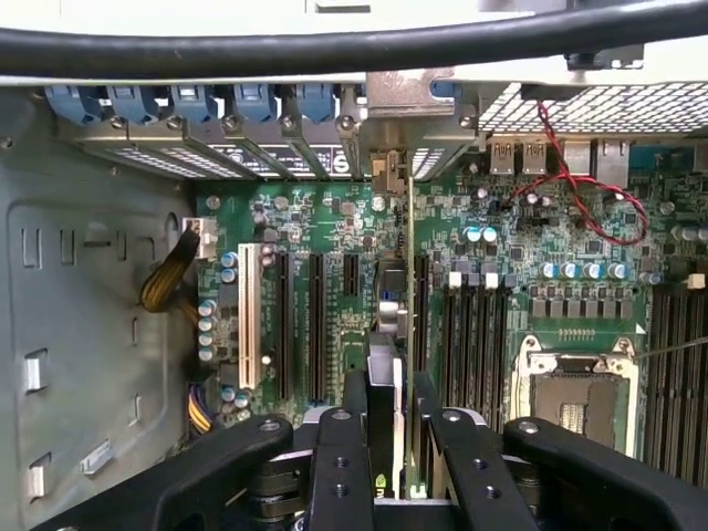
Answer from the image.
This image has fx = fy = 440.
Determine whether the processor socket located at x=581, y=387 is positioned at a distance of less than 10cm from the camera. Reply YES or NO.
NO

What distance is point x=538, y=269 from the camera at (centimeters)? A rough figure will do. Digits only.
26

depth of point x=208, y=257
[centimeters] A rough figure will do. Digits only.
25

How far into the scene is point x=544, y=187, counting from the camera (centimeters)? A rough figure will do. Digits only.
25

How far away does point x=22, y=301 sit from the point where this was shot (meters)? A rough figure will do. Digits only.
0.14

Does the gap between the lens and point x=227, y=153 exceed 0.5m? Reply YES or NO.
NO

